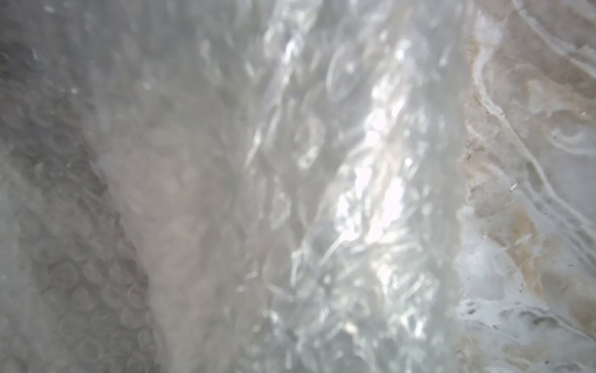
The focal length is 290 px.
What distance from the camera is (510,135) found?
0.346 feet

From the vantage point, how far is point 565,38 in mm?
101

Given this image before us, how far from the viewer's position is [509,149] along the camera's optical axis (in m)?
0.11

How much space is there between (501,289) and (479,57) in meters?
0.08

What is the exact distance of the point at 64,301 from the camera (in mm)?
116

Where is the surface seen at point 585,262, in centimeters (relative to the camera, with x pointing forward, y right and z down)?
(11.0, 11.1, 2.7)

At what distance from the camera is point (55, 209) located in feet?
0.36

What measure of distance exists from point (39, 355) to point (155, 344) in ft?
0.17

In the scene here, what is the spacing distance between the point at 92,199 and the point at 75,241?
0.02m

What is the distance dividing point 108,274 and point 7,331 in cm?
5.1

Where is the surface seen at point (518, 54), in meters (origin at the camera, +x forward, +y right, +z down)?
(0.102, 0.077, -0.043)

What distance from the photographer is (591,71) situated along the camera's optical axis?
4.03 inches

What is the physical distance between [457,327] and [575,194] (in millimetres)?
64

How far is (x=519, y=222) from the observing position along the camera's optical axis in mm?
109

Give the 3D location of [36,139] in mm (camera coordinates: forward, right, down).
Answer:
(107, -96, -16)

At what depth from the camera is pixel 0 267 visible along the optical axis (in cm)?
11.5

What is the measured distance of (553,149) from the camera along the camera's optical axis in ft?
0.35
